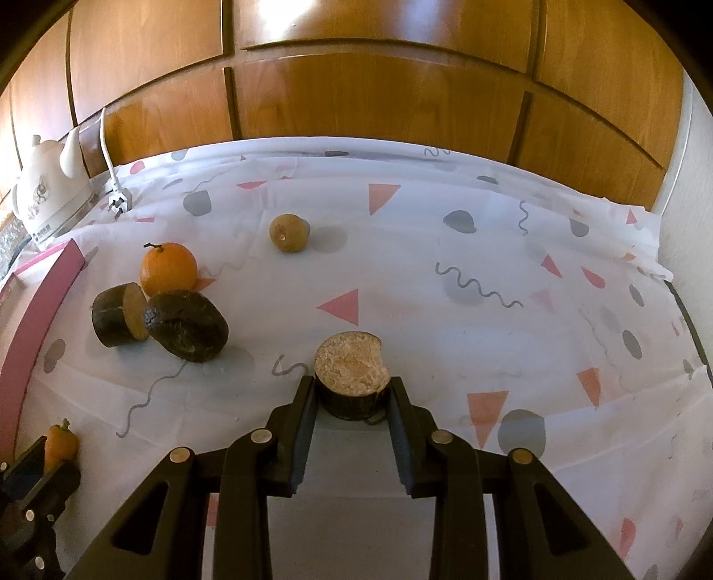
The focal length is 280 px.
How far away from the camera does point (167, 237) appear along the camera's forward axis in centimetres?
18.9

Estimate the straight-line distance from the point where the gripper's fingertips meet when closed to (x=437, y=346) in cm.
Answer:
4.9

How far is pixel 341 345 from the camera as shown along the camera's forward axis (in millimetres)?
117

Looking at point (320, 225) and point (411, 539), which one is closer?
point (411, 539)

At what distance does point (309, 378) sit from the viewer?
111 millimetres

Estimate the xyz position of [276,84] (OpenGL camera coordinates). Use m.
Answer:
(-0.093, 0.285, -0.251)

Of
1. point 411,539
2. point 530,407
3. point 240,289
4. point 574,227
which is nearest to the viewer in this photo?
point 411,539

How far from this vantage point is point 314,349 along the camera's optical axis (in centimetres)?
13.6

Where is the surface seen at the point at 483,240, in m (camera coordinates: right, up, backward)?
(0.109, 0.057, -0.200)

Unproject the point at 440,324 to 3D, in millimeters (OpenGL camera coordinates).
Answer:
(50, -8, -148)

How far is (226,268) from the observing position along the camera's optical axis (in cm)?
17.2

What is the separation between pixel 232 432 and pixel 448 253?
17.6 cm

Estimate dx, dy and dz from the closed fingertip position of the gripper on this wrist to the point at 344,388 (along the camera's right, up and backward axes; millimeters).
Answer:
(-3, 7, 28)

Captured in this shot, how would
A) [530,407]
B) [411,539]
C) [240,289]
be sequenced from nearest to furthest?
[411,539] < [530,407] < [240,289]

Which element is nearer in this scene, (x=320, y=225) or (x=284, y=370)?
(x=284, y=370)

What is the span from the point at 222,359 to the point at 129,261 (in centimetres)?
14.2

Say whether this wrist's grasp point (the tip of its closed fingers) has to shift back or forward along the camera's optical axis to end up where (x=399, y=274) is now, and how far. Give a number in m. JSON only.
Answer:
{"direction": "forward", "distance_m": 0.043}

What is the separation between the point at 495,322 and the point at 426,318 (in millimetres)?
45

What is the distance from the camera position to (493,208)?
0.672 ft

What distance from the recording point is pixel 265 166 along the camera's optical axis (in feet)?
0.900

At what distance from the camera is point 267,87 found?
0.252 metres

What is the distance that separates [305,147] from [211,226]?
176mm

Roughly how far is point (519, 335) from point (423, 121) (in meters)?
0.287

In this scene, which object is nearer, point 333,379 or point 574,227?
point 333,379

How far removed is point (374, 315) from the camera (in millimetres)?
151

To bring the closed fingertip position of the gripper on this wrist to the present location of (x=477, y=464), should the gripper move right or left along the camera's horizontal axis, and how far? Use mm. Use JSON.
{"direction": "right", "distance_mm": 35}
